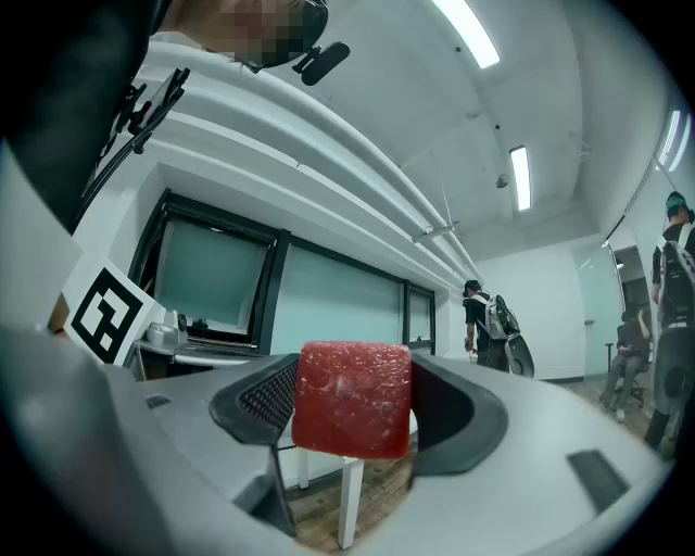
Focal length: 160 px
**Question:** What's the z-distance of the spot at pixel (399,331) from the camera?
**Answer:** 6.8 feet

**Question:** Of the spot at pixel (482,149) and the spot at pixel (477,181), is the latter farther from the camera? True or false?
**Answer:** true

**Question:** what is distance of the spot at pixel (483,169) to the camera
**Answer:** 5.9 feet

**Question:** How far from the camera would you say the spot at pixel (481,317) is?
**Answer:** 4.5 feet

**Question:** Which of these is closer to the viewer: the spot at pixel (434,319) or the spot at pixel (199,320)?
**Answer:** the spot at pixel (199,320)

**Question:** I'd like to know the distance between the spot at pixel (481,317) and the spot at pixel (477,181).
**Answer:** 7.1 feet

